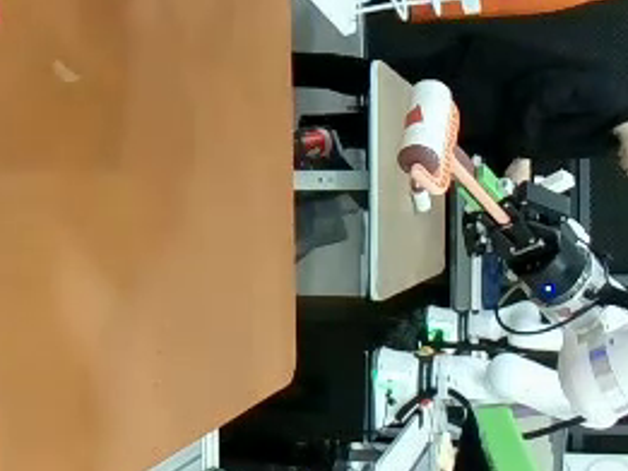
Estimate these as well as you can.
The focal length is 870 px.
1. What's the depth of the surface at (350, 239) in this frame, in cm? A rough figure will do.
253
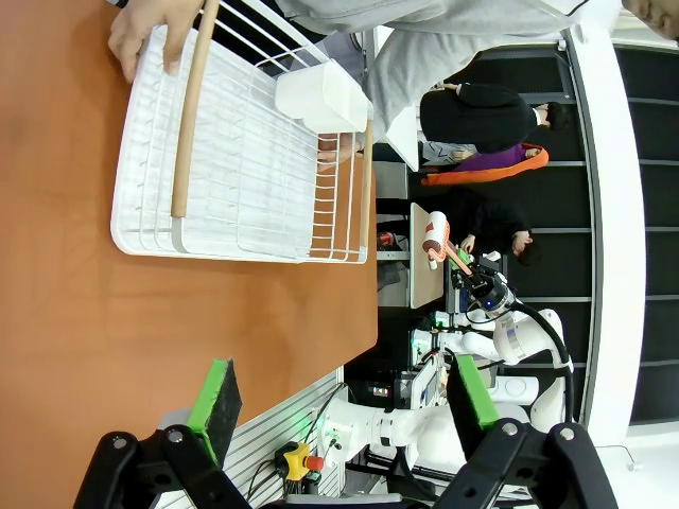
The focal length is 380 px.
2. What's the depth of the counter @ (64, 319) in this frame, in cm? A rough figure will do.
31
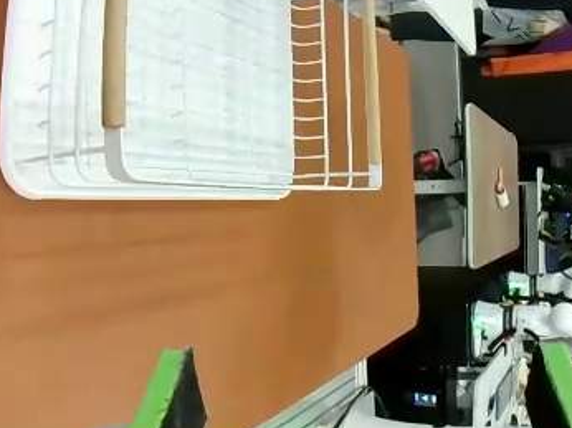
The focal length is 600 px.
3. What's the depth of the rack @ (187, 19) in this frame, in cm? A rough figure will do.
59
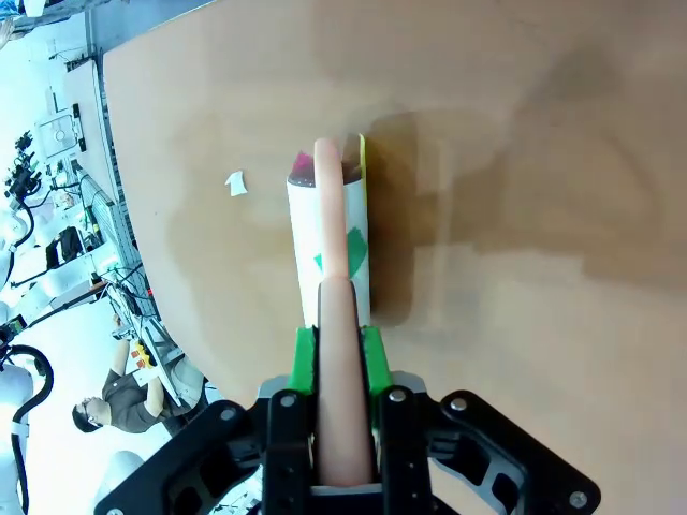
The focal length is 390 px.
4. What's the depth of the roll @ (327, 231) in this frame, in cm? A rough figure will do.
19
